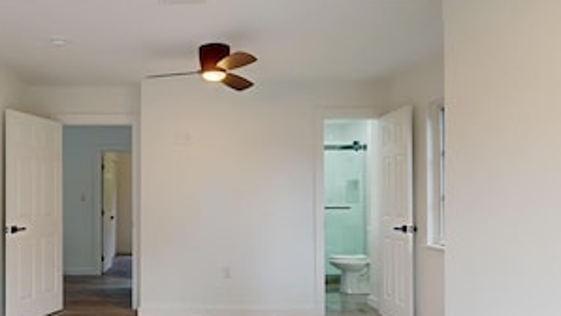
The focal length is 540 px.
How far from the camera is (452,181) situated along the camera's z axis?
275 cm

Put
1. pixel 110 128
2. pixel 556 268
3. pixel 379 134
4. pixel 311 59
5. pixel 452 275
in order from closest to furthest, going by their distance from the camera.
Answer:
pixel 556 268, pixel 452 275, pixel 311 59, pixel 379 134, pixel 110 128

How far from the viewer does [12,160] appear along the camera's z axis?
4329 millimetres

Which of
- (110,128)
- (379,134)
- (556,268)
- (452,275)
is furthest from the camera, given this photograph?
(110,128)

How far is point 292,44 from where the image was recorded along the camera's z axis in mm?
4177

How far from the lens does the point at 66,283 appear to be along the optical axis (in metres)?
6.85

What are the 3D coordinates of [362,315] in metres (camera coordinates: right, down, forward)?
(0.77, 1.57, 5.51)

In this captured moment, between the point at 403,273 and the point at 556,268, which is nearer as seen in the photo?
the point at 556,268

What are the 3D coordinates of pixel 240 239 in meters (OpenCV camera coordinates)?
(-0.43, 0.82, 5.33)

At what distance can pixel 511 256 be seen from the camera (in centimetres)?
233

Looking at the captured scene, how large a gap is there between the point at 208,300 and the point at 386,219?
6.25ft

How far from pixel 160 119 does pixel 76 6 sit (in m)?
2.17

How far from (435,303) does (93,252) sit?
5.17 metres

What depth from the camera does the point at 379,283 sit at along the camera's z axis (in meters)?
5.68

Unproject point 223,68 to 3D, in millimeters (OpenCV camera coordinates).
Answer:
(-423, -619, 3796)

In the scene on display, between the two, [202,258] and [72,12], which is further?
[202,258]

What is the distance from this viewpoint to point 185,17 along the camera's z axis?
3.38 meters

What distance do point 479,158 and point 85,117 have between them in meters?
3.92

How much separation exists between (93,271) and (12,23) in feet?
17.1

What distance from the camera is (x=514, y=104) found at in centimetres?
234

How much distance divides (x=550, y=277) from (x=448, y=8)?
1367 millimetres

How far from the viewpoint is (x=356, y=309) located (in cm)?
578

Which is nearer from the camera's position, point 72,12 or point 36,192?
point 72,12
